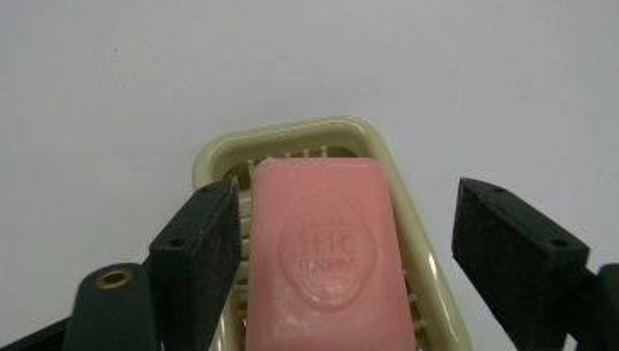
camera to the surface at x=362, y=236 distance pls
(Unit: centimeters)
11.4
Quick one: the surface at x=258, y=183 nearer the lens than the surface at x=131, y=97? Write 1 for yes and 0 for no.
1
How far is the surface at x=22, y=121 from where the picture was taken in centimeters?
20.1
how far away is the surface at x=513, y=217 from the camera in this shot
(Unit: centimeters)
7.8
